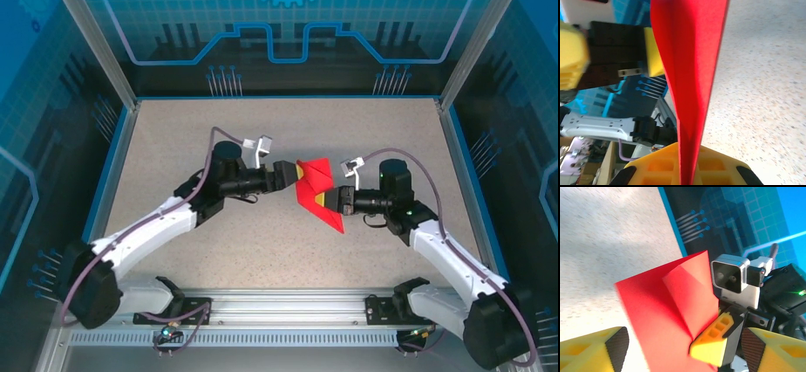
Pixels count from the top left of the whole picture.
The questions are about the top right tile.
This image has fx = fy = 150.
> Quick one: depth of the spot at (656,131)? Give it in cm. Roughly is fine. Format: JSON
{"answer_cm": 51}
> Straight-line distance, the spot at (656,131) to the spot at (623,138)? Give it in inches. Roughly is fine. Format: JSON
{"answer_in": 4}
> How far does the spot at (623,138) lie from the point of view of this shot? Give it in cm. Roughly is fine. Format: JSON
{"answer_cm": 45}
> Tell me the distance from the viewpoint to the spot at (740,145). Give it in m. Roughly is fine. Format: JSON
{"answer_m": 0.30}
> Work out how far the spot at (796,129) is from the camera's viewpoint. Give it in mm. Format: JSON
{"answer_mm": 228}
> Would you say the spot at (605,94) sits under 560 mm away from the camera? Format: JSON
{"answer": false}
